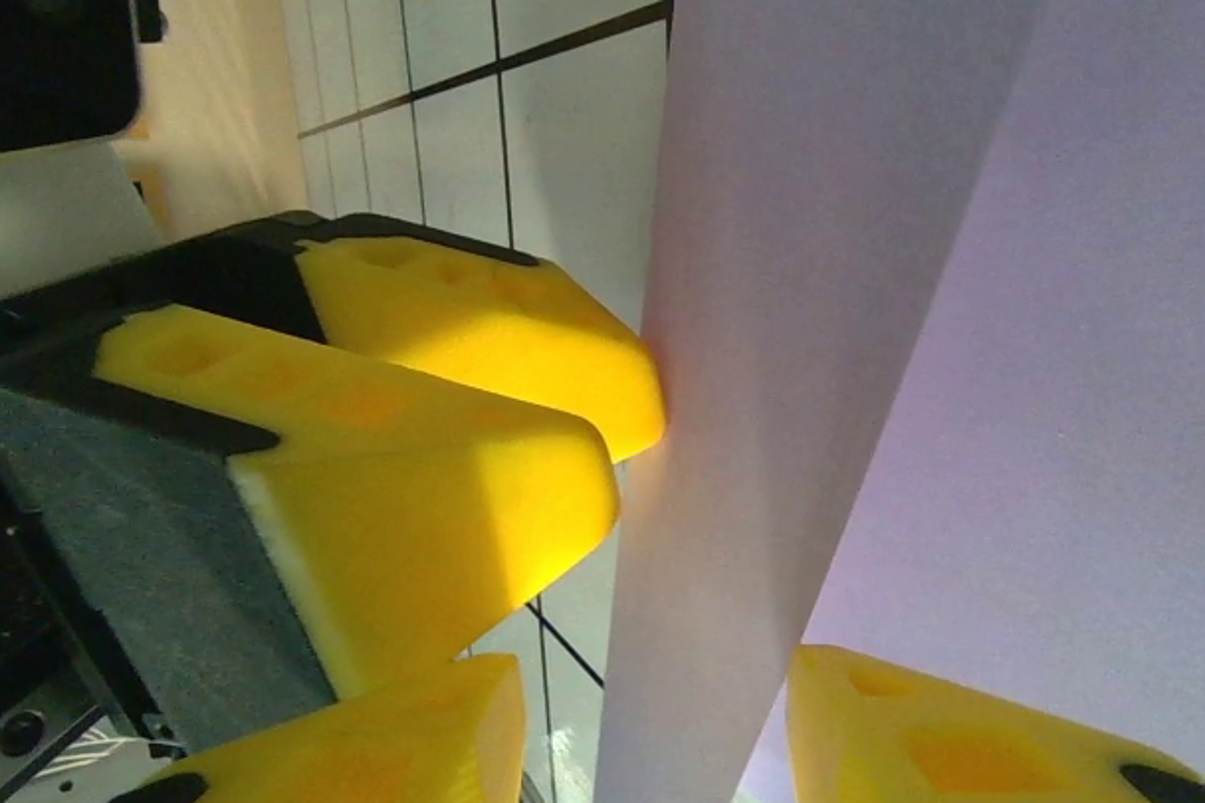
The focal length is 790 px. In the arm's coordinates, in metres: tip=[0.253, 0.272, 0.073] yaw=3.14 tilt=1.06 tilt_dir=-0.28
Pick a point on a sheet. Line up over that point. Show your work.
Sheet: at (833, 314)
Going straight down, the gripper lands at: (991, 569)
Gap right in the image ≈ -0.034 m
Gap up in the image ≈ 0.038 m
Image right, in the arm's axes = (cos(yaw), sin(yaw)) = (cos(3.14), sin(3.14)) = (-1.000, 0.002)
Image up, in the arm's axes = (-sin(yaw), cos(yaw)) = (-0.002, -1.000)
Move = gap right · image right + gap up · image up = -0.034 · (-1.000, 0.002) + 0.038 · (-0.002, -1.000) = (0.034, -0.038) m
New position = tip + move = (0.253, 0.272) + (0.034, -0.038) = (0.287, 0.234) m
Length of the move = √(0.034² + (-0.038)²) = 0.051 m
Lined up before moving (within 0.02 m)? 0.051 ≥ 0.02, so no
